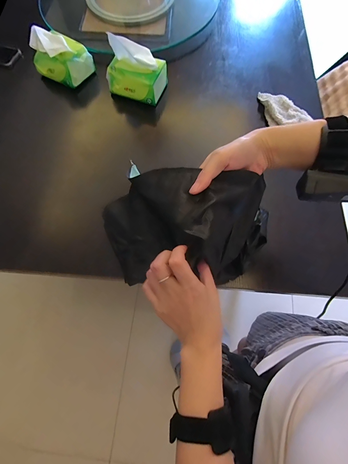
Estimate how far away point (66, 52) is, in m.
0.606
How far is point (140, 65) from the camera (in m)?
0.554
